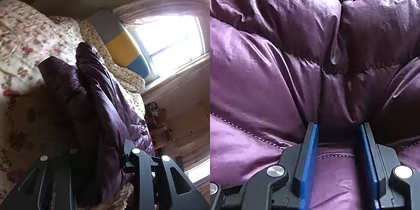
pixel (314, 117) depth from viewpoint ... 132 mm
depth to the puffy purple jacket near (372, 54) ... 129 mm
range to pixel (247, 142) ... 110 mm
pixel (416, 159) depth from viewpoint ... 107 mm
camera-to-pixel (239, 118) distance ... 115 mm
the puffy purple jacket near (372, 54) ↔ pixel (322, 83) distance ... 35 mm
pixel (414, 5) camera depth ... 121 mm
